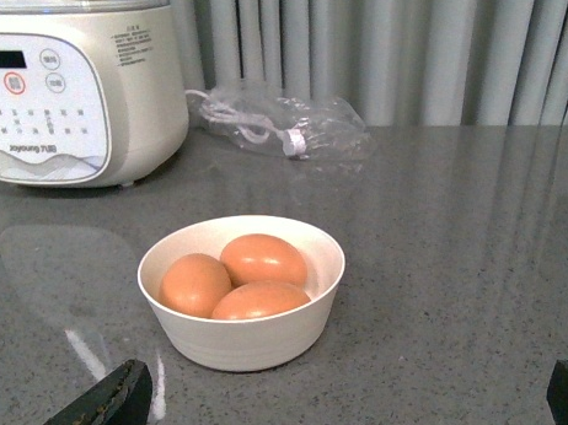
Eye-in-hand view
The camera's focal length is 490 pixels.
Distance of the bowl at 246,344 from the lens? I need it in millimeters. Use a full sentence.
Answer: The depth of the bowl at 246,344 is 252 mm.
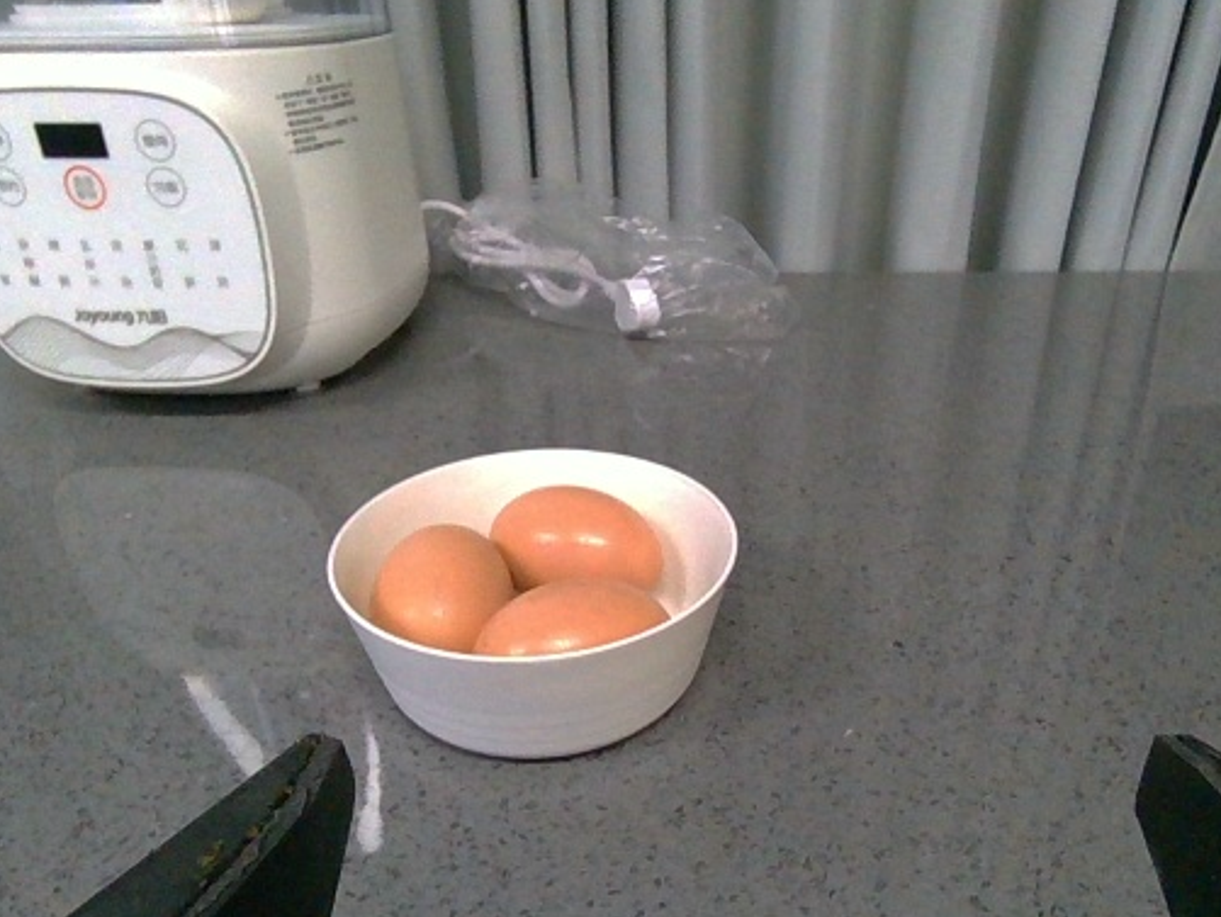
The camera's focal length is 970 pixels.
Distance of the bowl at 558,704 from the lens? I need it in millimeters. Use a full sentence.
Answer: The depth of the bowl at 558,704 is 251 mm.
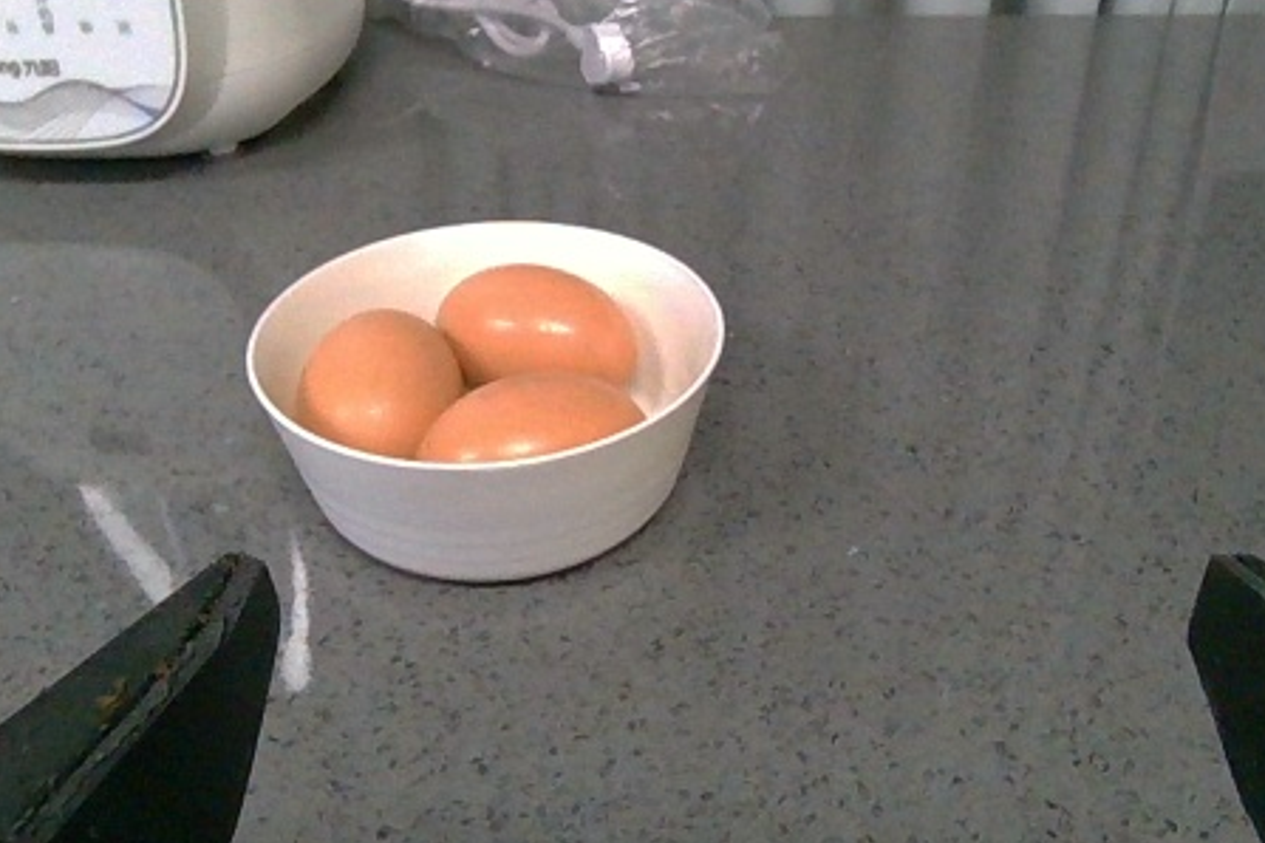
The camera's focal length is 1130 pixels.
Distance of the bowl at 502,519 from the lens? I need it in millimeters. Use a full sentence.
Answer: The depth of the bowl at 502,519 is 252 mm.
